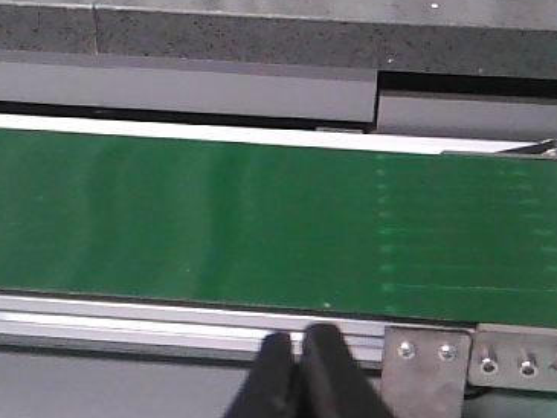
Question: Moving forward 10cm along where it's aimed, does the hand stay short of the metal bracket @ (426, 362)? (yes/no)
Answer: yes

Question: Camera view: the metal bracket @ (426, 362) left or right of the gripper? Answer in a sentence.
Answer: To line up with the metal bracket @ (426, 362), the gripper must shift right.

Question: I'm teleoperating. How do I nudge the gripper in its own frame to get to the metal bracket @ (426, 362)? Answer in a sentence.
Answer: The TCP reaches the metal bracket @ (426, 362) after a tool-frame translation of 4.9cm to the right, 9.7cm down and 15.0cm forward.

